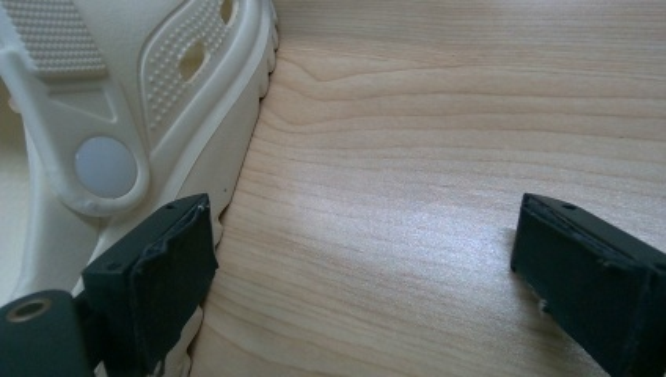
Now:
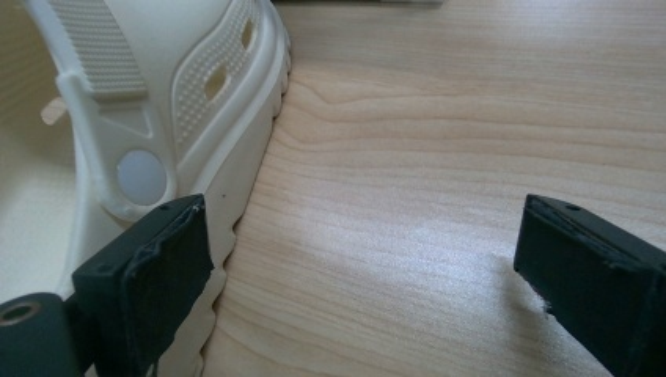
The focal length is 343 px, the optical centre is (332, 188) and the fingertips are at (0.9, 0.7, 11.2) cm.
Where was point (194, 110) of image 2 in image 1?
[167, 91]
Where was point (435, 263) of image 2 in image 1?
[436, 250]
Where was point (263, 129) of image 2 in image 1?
[248, 111]
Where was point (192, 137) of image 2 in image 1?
[166, 121]
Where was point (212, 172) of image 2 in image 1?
[192, 158]
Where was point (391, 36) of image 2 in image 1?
[386, 6]
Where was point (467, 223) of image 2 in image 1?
[469, 206]
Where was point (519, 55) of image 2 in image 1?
[525, 20]
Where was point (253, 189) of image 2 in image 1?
[240, 175]
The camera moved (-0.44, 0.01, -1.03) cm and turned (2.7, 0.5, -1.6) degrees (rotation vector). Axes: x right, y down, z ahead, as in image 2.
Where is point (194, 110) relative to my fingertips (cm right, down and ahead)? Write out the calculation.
Same point in image 1: (167, 91)
Lens distortion: small
Corrected for the turn = (167, 91) rotated by (-2.7, -0.5, 1.6) degrees = (168, 103)
Shift in x = 168 - 194 = -26 px
Pixels from centre = 168 - 332 = -164 px
Depth = (focal length · move right - pixels from centre · move ahead) / shift = (343 · (-0.44) - (-164) · (-1.03)) / (-26) = (-150.92 - 168.92) / (-26) = -319.84 / (-26) = 12.3 cm
Right of the camera = (x - centre x) · depth / focal length = (194 - 332) · 12.3 / 343 = -4.9 cm
Down from the camera = (y - centre y) · depth / focal length = (110 - 188) · 12.3 / 343 = -2.8 cm
From the fingertips = (right, down, depth) - fingertips = (-4.9, -2.8, 12.3) - (0.9, 0.7, 11.2) = (-5.8, -3.5, 1.1) cm
Between the fingers? no
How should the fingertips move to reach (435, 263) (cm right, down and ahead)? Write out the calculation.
Same point in image 1: (436, 250)
Lens distortion: small
Corrected for the turn = (436, 250) rotated by (-2.7, -0.5, 1.6) degrees = (432, 270)
Shift in y = 270 - 263 = 7 px, too small to triangulate
Estimated depth ≈ 11.9 cm
Right of the camera = (x - centre x) · depth / focal length = (435 - 332) · 11.9 / 343 = 3.6 cm
Down from the camera = (y - centre y) · depth / focal length = (263 - 188) · 11.9 / 343 = 2.6 cm
From the fingertips = (right, down, depth) - fingertips = (3.6, 2.6, 11.9) - (0.9, 0.7, 11.2) = (2.7, 1.9, 0.7) cm
Between the fingers? no
